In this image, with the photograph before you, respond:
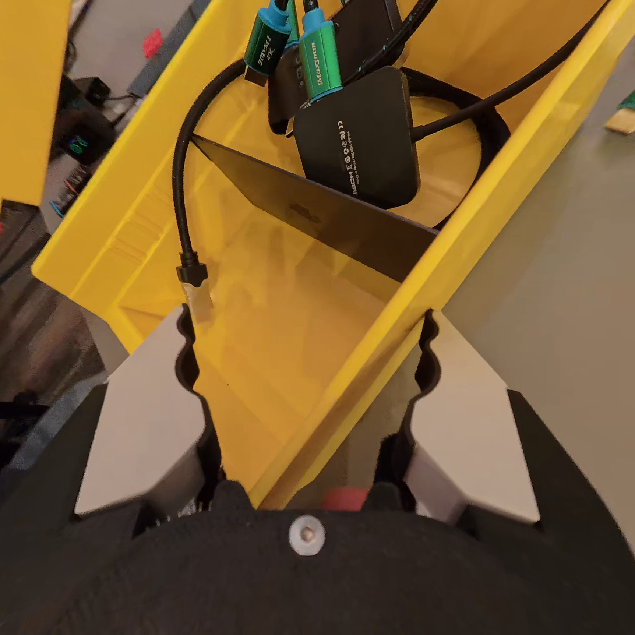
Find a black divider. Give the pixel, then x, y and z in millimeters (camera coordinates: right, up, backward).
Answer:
(316, 215), at (-2, 58, -175)

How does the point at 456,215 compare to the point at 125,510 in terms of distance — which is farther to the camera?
the point at 456,215

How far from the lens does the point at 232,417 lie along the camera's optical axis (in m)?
0.186

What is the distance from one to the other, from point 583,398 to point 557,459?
102 mm

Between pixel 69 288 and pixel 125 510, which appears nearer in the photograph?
pixel 125 510

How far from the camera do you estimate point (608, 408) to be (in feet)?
0.449

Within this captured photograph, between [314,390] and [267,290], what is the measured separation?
0.276 ft

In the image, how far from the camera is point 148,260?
0.685 feet

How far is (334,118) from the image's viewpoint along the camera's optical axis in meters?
0.147

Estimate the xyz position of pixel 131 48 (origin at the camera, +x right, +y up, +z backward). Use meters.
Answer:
(-0.339, 0.484, -0.547)

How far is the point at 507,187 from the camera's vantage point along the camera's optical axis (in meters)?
0.114

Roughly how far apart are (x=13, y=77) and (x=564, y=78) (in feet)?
1.053

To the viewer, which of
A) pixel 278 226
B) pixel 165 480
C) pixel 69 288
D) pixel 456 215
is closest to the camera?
pixel 165 480

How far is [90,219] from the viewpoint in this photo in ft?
0.580

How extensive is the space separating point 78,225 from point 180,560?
0.201 meters

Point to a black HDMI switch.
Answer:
(357, 150)

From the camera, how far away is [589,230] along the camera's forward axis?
0.535 feet

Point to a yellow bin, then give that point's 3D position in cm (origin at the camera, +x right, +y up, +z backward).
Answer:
[488,192], at (5.3, 3.9, -9.9)

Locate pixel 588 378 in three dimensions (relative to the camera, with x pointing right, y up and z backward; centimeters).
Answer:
(12.6, -2.9, -14.3)

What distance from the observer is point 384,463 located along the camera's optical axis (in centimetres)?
16.3
